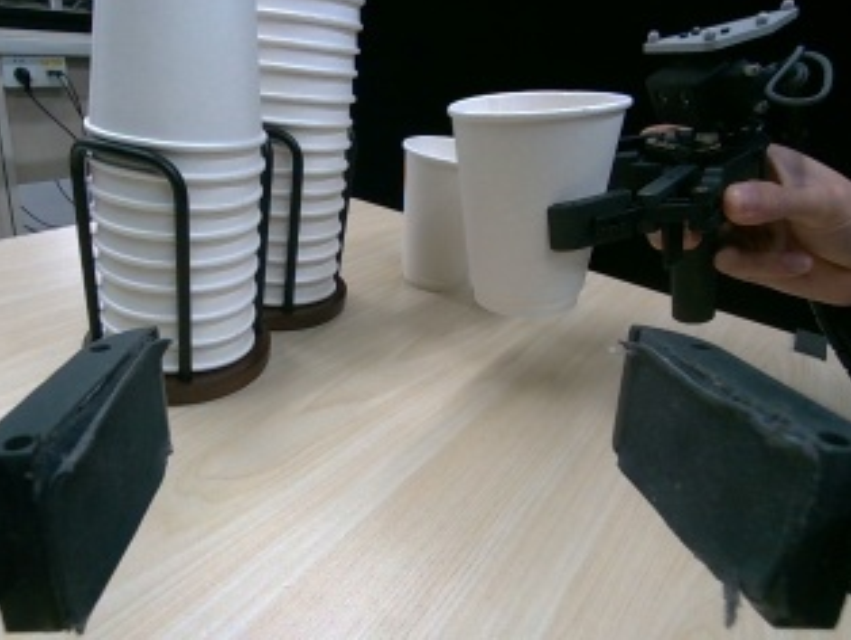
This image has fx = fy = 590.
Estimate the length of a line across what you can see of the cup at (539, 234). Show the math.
Real size ≈ 13.4 cm
Edges: (539, 90), (539, 315)
Apparent size = 315 − 90 = 225 px
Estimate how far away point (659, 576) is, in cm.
24.0
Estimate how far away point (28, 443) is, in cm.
6.6
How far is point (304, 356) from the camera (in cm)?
36.7
